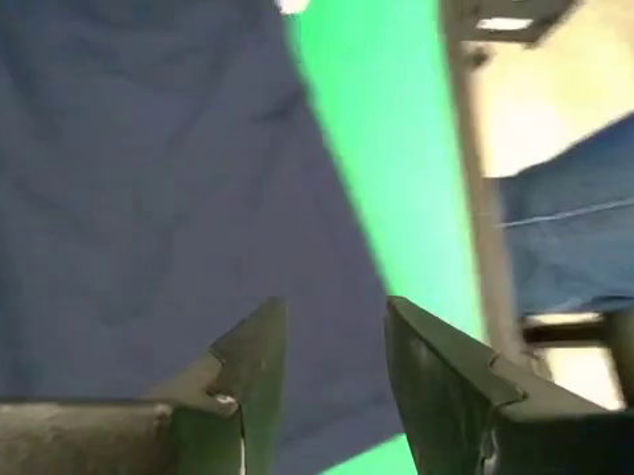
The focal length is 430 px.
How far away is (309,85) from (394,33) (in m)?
0.064

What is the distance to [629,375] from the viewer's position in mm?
440

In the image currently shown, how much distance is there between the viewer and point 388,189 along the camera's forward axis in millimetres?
227

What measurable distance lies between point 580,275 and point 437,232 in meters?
0.291

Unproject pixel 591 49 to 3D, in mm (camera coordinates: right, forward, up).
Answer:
(804, 1321, 555)

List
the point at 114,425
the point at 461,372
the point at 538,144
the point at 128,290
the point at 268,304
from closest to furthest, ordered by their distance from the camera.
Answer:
the point at 114,425, the point at 461,372, the point at 268,304, the point at 128,290, the point at 538,144

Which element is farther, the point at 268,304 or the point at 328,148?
the point at 328,148

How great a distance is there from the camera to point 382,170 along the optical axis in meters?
0.229

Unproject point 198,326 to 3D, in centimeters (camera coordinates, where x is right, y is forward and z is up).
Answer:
(-5.4, 19.0, -4.0)

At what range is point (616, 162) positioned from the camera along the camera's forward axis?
0.404 m

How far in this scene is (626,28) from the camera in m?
1.374

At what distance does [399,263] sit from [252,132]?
0.328 feet

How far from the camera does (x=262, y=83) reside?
0.746ft

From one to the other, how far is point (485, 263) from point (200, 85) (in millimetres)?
175

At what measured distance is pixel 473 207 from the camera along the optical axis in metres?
0.234

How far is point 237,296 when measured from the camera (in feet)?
0.646

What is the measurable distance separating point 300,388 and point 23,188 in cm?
15.7

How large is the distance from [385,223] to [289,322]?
0.230 ft

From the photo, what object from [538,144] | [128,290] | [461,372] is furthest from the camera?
[538,144]

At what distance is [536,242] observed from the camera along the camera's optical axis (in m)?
0.437

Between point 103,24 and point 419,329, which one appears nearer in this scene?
point 419,329

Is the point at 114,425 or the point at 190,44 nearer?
the point at 114,425

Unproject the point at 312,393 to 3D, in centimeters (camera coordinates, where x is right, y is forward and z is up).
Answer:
(-0.2, 19.3, -7.1)
